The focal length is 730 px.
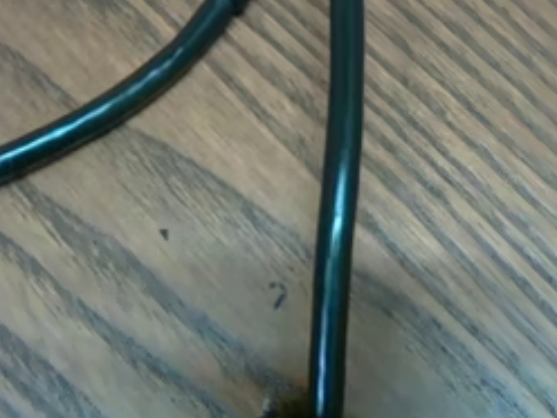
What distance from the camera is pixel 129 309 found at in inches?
4.35

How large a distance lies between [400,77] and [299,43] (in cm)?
1.9

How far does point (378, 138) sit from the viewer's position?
119 millimetres

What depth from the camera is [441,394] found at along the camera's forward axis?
105 millimetres

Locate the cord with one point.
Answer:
(333, 129)

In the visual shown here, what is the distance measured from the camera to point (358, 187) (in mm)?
112

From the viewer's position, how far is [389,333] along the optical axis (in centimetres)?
10.8

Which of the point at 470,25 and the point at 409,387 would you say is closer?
the point at 409,387

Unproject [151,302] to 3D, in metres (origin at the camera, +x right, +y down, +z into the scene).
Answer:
(-0.019, 0.014, 0.111)

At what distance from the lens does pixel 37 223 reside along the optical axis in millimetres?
116

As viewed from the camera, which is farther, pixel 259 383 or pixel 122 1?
pixel 122 1

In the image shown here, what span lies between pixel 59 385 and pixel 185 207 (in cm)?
3.2

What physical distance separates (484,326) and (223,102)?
0.182ft

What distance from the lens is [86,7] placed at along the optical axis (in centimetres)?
13.0

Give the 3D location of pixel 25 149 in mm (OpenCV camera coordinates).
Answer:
(-39, -9, 116)

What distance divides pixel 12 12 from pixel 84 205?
0.040 meters

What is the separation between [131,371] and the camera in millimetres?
107
